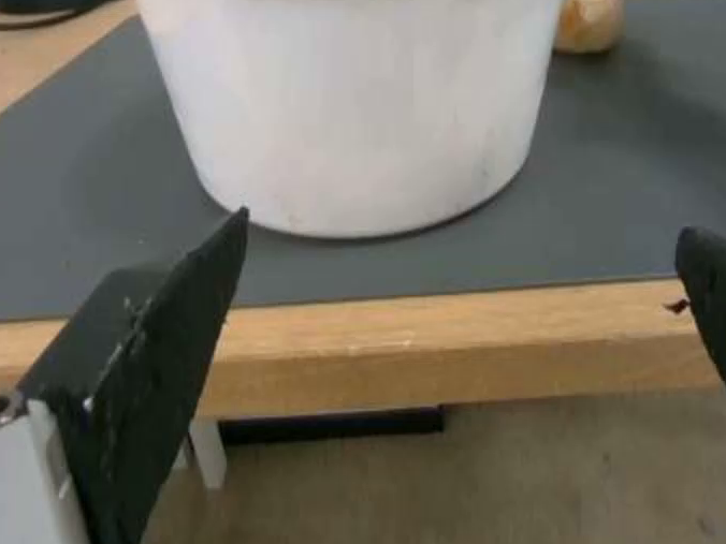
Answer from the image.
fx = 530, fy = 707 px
> If you measured from the camera, would the bun at <590, 10> or the bowl at <356, 64> be closer? Return JSON.
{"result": "bowl"}
> Does point <622, 470> appear closer to the camera than point <70, 19> in this picture? Return JSON.
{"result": false}
> what depth is point <228, 247> at
Answer in centimeters. Return JSON.
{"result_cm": 11.9}
> How far apart are point <228, 247> and the bowl at <356, 64> in real space, point to point (centimeters)? Return JSON.
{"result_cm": 8.9}
> What's the camera depth reading for point <584, 118> (centimeters)? Return JSON.
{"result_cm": 30.2}
> Depth of point <673, 185> from the viewer (centimeters)? Return JSON.
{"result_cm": 24.4}
